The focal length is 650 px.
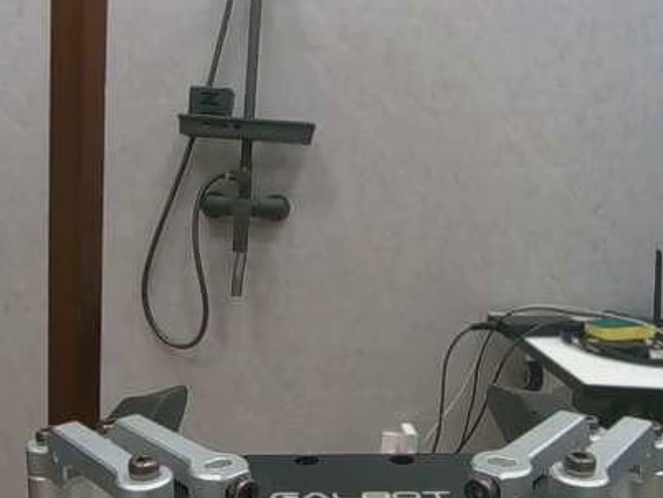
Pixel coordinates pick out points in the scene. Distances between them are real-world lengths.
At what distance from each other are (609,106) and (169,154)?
997 mm

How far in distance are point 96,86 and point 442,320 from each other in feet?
3.573

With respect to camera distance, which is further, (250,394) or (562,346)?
(250,394)

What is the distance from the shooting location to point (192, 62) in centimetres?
142.7

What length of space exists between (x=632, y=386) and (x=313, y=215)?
743mm

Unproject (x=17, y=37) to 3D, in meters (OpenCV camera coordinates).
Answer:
(-0.687, -0.464, 1.396)

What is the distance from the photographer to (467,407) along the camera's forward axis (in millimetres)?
1541

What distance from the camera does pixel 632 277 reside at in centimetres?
155.3

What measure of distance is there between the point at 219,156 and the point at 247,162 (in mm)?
87

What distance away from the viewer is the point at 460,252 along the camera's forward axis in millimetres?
1518

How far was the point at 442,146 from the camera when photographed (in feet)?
4.876

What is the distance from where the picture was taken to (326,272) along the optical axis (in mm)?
1504

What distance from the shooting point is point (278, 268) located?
1495 millimetres

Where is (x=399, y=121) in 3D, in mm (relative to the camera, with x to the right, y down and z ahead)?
(151, -286, 1474)

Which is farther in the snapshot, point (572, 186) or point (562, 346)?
point (572, 186)

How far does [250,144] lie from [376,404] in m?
0.670

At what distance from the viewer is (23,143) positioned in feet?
4.670

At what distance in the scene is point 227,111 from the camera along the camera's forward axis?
1346 millimetres

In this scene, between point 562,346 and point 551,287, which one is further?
point 551,287

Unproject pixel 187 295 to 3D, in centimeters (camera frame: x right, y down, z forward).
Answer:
(-33.0, 10.6, 148.7)

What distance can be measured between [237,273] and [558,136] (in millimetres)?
785
